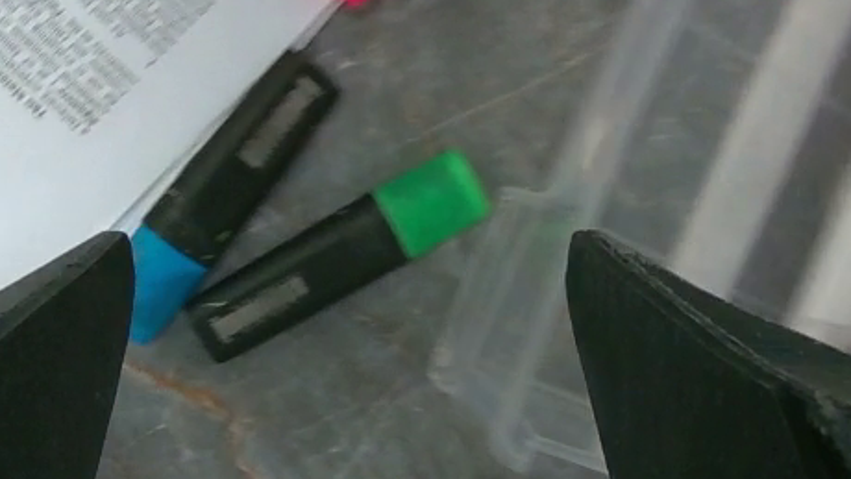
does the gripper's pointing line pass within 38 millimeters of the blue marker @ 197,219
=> No.
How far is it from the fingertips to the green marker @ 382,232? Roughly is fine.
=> Roughly 117 millimeters.
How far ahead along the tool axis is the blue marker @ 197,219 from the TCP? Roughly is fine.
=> Roughly 61 millimeters.
